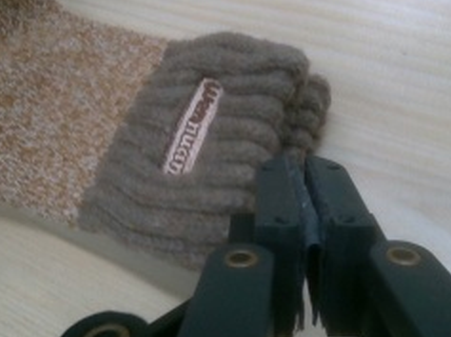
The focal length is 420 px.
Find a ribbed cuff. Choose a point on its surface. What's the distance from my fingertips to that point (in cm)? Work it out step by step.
Where the fingertips would meet: pixel (290, 185), depth ~ 11.2 cm
Ribbed cuff: pixel (217, 124), depth ~ 14.6 cm
Forward = object depth - fingertip depth = 14.6 - 11.2 = 3.4 cm
Right of the fingertips ~ -2.3 cm
Down from the fingertips ~ -1.9 cm
Total distance = sqrt(forward**2 + right**2 + down**2) = sqrt(3.4**2 + (-2.3)**2 + (-1.9)**2) = 4.5 cm
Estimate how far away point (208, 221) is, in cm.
13.3
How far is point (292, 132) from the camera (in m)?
0.154
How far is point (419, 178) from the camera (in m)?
0.163
